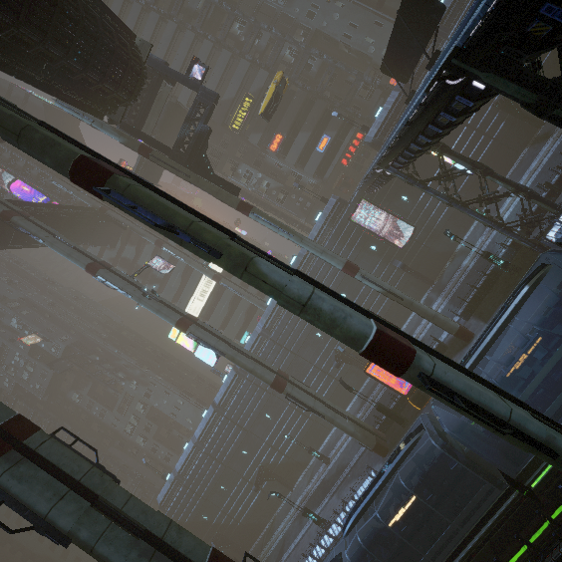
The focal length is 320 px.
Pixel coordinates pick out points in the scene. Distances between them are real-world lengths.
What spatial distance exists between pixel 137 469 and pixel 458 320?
61827 mm

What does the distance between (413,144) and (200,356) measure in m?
21.5

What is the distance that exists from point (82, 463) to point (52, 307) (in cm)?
6097

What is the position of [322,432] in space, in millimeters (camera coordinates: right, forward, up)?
(4949, 39354, -18290)

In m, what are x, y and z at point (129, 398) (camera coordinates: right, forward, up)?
(-28.21, 59.16, -21.60)

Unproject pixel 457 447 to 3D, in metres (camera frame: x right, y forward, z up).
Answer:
(7.46, 13.95, -7.03)

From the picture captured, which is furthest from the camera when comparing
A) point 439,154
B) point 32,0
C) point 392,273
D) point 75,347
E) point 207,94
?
point 75,347

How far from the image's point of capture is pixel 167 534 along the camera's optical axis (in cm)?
1158

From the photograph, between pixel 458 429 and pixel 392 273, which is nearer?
pixel 458 429

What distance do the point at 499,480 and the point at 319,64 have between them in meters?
49.6

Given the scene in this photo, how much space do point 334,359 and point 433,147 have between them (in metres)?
22.4

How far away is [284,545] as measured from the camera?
3367 cm

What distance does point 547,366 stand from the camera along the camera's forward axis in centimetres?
1154

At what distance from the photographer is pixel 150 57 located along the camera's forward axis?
23963 millimetres

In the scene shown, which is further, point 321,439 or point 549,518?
point 321,439

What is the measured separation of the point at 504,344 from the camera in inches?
799

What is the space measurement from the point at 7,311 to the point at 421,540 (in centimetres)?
6941

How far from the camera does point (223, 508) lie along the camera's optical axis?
4282 cm

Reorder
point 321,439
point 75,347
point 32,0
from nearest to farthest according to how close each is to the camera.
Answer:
point 32,0, point 321,439, point 75,347

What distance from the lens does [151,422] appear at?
59.2m

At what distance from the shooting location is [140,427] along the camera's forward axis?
2354 inches

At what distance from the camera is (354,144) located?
44930mm

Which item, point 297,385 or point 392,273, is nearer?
point 297,385
